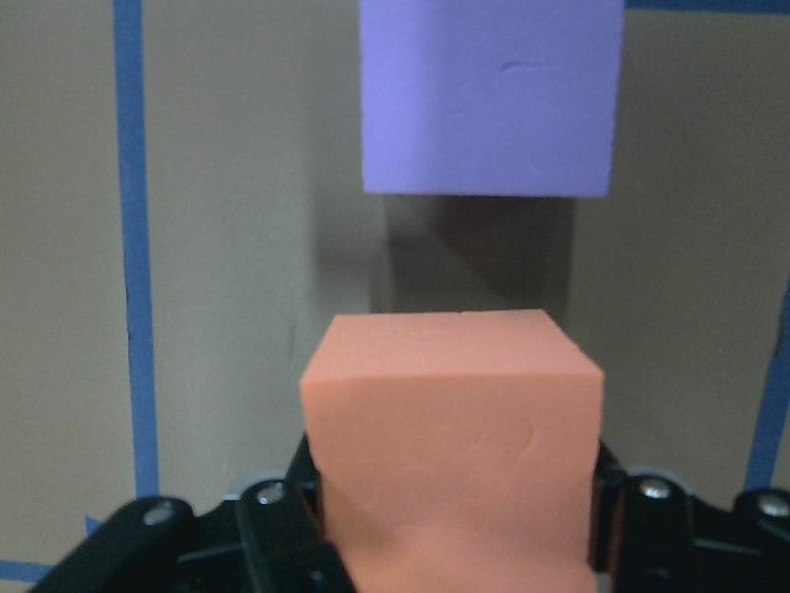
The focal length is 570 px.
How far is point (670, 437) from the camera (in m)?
0.204
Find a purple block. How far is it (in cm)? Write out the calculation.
Position in the image: (489, 95)
Edge pixels: (362, 98), (615, 98)
Span in the image = 615 − 362 = 253 px
Actual span ≈ 5.9 cm
Depth = focal length × actual span / span in the image = 570 × 5.9 / 253 = 13.3 cm
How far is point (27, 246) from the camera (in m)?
0.212
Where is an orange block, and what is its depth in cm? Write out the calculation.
Position in the image: (453, 423)
Edge pixels: (311, 451), (596, 451)
Span in the image = 596 − 311 = 285 px
Actual span ≈ 6.0 cm
Depth = focal length × actual span / span in the image = 570 × 6.0 / 285 = 12.0 cm
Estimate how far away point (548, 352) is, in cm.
13.0
